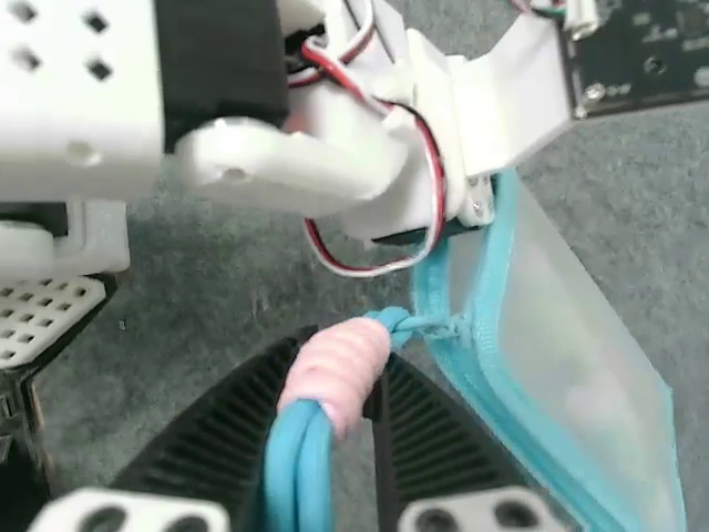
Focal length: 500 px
Tell me how far into the scene the spot at pixel x=431, y=479 sits, measured from the camera.
About 8.4 cm
Say which is nearer to the lens: the spot at pixel x=640, y=252 or the spot at pixel x=206, y=370.
The spot at pixel x=206, y=370
Which object lies further away from the lens, the spot at pixel x=588, y=212 or the spot at pixel x=198, y=245?
The spot at pixel x=588, y=212
Please compute the straight-line distance between the spot at pixel x=206, y=370 and the spot at pixel x=164, y=411.
About 3.0 cm
So how far away from us is the spot at pixel x=164, y=411 in this picture?
About 27.2 cm
Check: the spot at pixel x=136, y=416 nearer than 70 cm to camera?
Yes
Distance of the spot at pixel x=431, y=479 relative to the spot at pixel x=136, y=416?
About 23.1 cm
